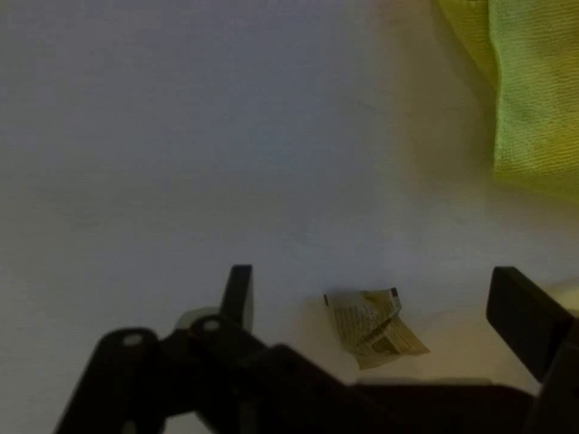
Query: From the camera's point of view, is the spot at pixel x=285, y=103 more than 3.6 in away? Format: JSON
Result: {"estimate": true}
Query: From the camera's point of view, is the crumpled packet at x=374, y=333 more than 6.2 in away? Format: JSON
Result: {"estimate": true}
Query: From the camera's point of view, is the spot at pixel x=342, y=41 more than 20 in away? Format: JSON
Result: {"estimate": false}
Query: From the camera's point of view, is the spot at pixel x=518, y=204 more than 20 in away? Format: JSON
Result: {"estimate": false}
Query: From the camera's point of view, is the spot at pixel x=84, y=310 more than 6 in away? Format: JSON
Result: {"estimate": true}
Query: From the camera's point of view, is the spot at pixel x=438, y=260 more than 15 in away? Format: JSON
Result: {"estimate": false}
